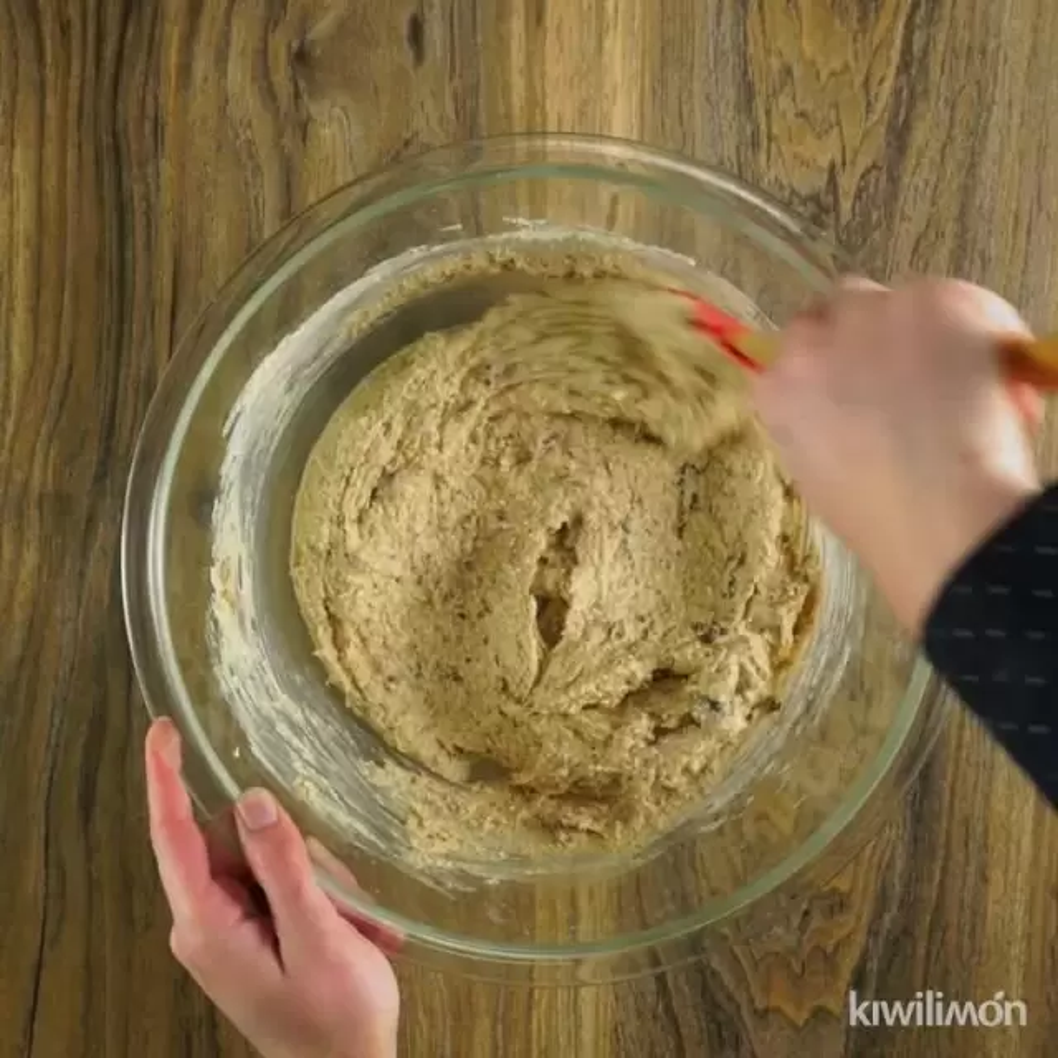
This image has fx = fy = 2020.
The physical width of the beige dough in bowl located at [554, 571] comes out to 18.2 cm.
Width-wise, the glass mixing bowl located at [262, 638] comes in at 27.2 cm.
